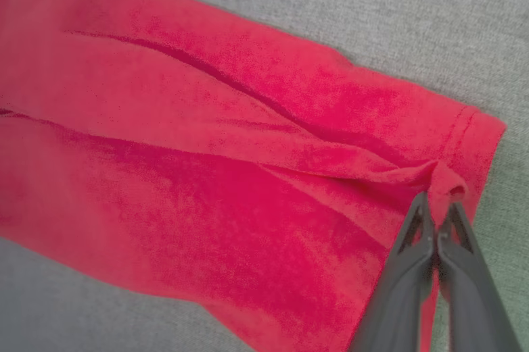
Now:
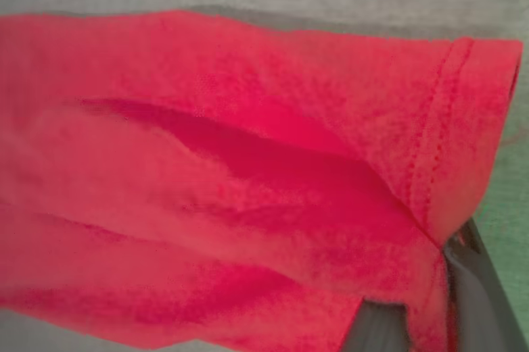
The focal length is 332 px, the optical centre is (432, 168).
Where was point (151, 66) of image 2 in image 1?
[250, 33]
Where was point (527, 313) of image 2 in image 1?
[516, 294]
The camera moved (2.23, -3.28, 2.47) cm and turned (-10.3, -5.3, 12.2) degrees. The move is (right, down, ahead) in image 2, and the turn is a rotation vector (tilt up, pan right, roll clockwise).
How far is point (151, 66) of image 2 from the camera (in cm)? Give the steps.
In image 1: (250, 33)
Lens distortion: too large to triangulate
Estimated depth ≈ 12.3 cm
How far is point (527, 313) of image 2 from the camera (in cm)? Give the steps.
In image 1: (516, 294)
Lens distortion: small
Corrected for the turn = (516, 294) rotated by (10.3, 5.3, -12.2) degrees = (563, 209)
Shift in y = 209 − 313 = -104 px
Pixels from centre = 209 − 168 = 41 px
Depth = (focal length × move down − pixels from centre × move ahead) / shift = (332 × (-3.28) − 41 × 2.47) / (-104) = (-1088.96 − 101.27) / (-104) = -1190.23 / (-104) = 11.4 cm
